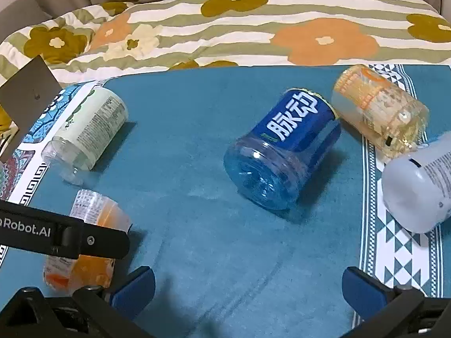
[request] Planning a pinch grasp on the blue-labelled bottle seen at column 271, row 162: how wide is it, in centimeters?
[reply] 5.6 cm
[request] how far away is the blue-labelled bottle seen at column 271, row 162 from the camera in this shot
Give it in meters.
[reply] 0.202 m
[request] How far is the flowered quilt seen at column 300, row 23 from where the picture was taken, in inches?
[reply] 29.7 in
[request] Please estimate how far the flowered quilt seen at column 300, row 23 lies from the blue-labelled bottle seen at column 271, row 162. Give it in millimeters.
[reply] 764 mm
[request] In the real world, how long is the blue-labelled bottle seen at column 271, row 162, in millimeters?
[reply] 104 mm
